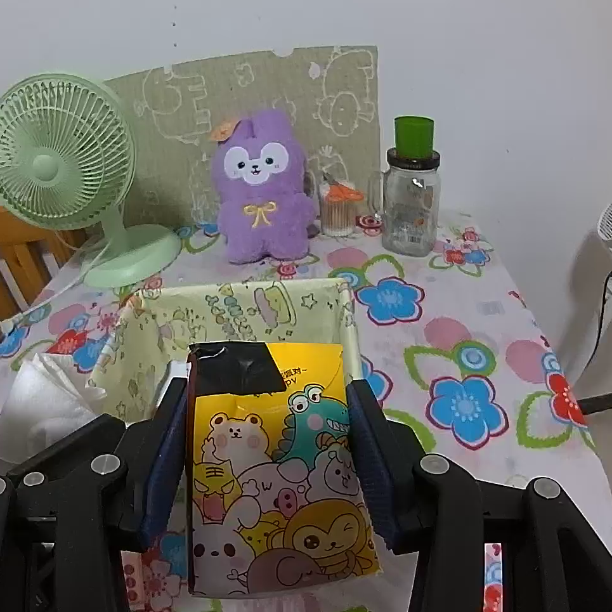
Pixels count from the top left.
Were both items moved onto the same ray from the camera without changing their distances, which would be the occluder, the yellow cartoon tissue pack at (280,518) or the purple plush bunny?

The yellow cartoon tissue pack

To bring the camera into contact with one of the yellow cartoon tissue pack or the purple plush bunny, which needs less travel?

The yellow cartoon tissue pack

If a horizontal line sweeps down the photo from its top edge, which would it touch first, the purple plush bunny or the yellow cartoon tissue pack?

The purple plush bunny

